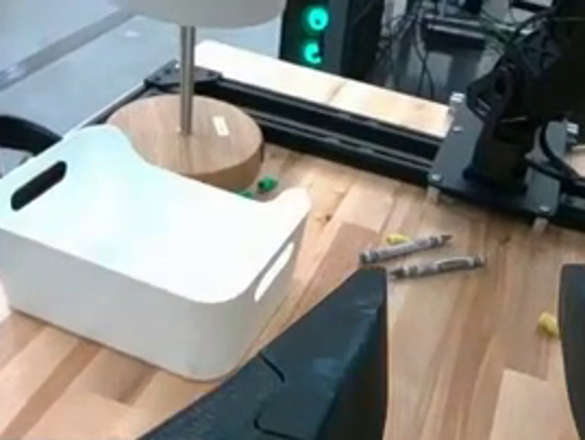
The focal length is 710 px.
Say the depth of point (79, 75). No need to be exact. 270cm
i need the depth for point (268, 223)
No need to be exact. 55cm
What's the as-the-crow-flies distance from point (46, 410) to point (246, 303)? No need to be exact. 14cm
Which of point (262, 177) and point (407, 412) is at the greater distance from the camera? point (262, 177)
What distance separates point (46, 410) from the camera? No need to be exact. 47cm
